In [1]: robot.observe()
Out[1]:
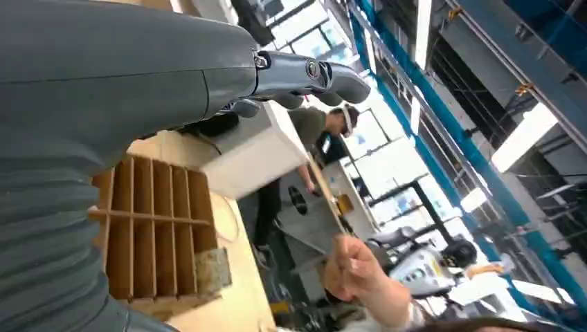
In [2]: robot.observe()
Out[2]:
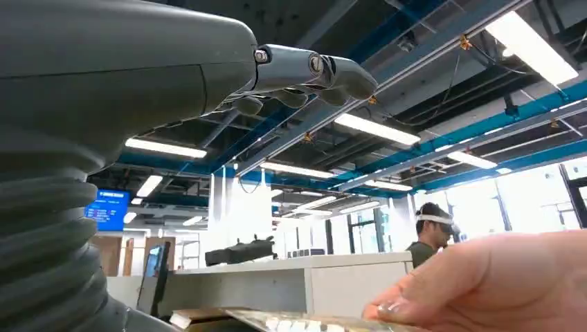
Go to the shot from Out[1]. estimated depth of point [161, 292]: 34.0 centimetres.
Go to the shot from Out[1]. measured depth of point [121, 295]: 30.7 centimetres.
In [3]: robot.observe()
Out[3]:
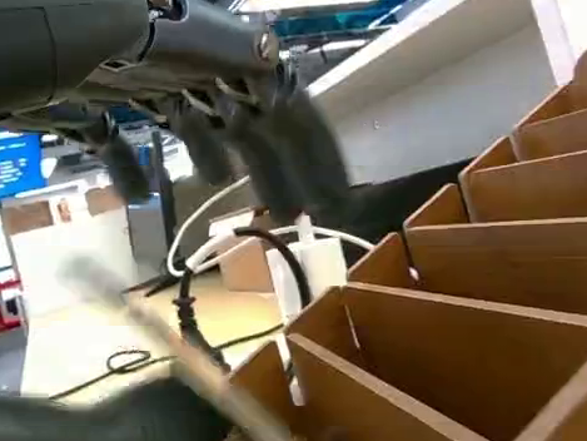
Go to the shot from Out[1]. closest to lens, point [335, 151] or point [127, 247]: Point [127, 247].
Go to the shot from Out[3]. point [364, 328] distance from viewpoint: 16.6 centimetres.
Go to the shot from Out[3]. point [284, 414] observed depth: 16.7 centimetres.
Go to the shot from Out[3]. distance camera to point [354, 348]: 17.5 centimetres.
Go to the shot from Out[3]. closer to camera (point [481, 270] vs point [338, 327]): Point [481, 270].
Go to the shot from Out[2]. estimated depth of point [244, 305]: 99.9 centimetres.
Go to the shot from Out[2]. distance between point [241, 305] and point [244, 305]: 2.6 centimetres.
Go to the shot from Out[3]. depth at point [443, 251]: 16.3 centimetres.
